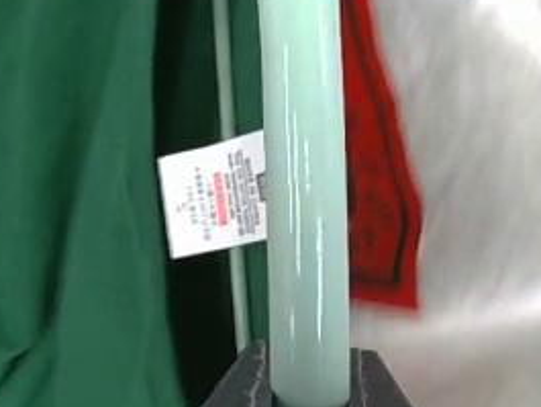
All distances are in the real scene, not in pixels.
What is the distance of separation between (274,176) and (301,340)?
2.3 centimetres

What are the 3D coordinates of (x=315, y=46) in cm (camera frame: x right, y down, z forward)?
(0.6, -2.2, 11.4)

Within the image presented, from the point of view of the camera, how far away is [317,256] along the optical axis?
0.369 feet

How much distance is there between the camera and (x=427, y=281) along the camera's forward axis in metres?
0.319

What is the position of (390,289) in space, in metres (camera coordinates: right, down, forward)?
(0.052, 0.037, 0.339)

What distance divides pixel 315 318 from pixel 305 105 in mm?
30

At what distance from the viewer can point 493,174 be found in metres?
0.275

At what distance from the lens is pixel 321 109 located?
114mm

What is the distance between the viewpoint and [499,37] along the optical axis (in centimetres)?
26.3

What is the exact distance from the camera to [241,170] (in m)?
0.182

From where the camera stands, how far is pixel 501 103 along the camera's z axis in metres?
0.266

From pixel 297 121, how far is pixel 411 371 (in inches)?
9.43

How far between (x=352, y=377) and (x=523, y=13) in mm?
175

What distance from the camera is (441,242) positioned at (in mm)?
308

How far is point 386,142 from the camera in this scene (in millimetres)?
321

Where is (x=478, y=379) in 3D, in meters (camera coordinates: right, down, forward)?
(0.078, 0.066, 0.291)
